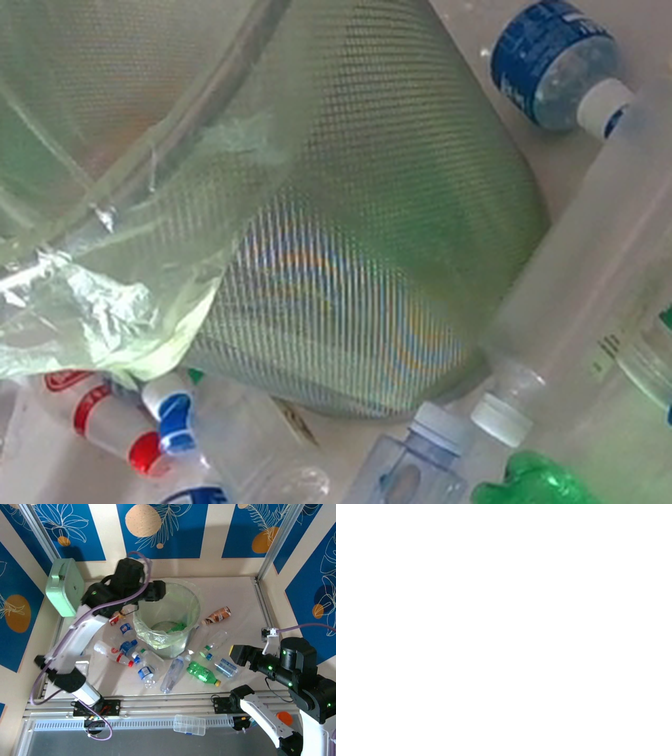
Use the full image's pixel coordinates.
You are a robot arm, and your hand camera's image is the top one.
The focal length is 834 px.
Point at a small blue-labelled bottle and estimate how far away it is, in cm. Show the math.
Location: (548, 58)
Edge pixels: (499, 89), (577, 9)
Size in the image = sqrt((577 - 499)**2 + (89 - 9)**2) = 112 px
Physical size ~ 6.2 cm
Depth = focal length * physical size / size in the image = 834 * 6.2 / 112 = 46.2 cm
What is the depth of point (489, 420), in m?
0.436
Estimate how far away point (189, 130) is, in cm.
25.8
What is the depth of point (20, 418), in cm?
72.6
